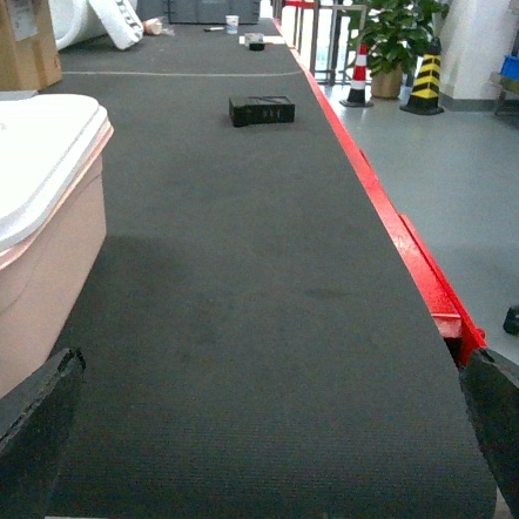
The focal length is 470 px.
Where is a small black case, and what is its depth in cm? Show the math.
Position in the image: (263, 112)
Edges: (229, 112), (294, 112)
Size in pixels = 294 - 229 = 65 px
Real size: about 14.2 cm
Depth = focal length * real size / size in pixels = 470 * 14.2 / 65 = 102.7 cm
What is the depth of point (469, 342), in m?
0.436
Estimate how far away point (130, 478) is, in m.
0.329
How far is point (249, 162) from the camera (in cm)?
81.6
